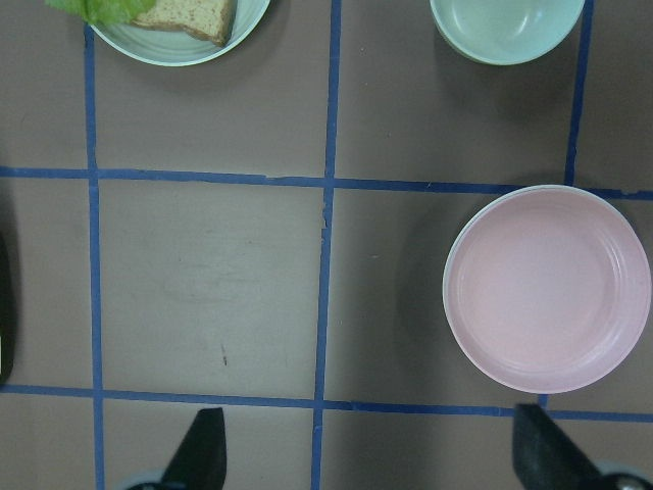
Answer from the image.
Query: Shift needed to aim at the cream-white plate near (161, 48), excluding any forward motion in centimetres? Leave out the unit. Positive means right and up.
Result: (-17.7, 21.5)
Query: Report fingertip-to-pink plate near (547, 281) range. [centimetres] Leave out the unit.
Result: 38.9
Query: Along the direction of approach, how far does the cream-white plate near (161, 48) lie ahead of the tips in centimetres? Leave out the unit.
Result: 32.3
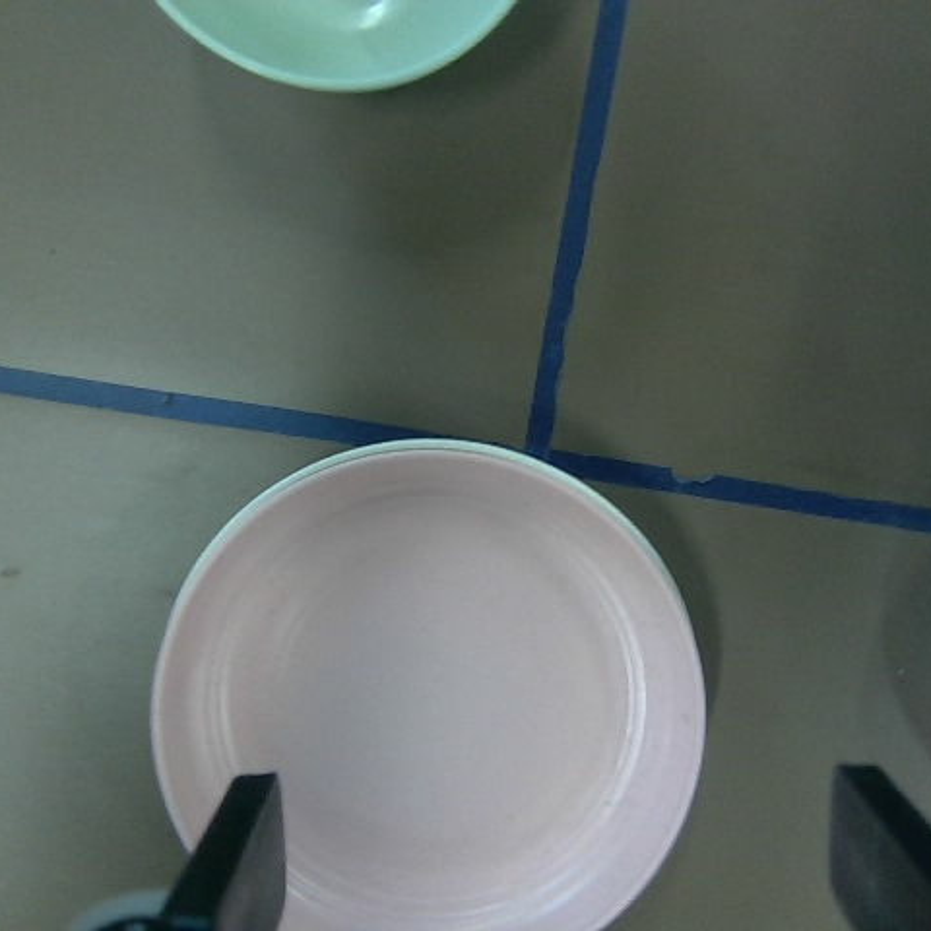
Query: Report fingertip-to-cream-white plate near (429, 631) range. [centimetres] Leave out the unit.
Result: 19.5
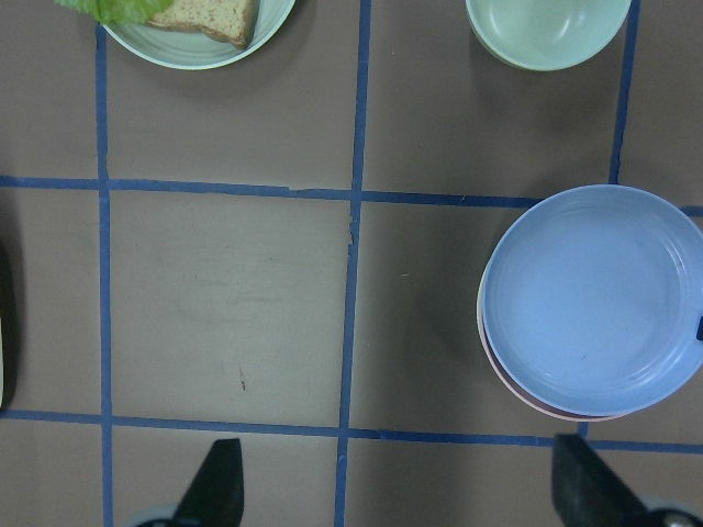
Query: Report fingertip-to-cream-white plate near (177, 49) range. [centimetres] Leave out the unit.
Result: 43.1
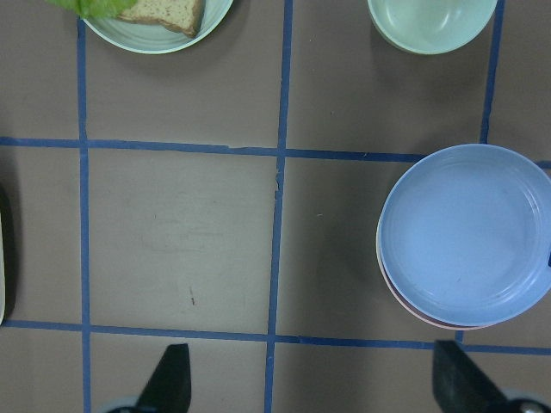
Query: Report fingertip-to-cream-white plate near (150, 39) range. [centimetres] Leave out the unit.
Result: 42.6
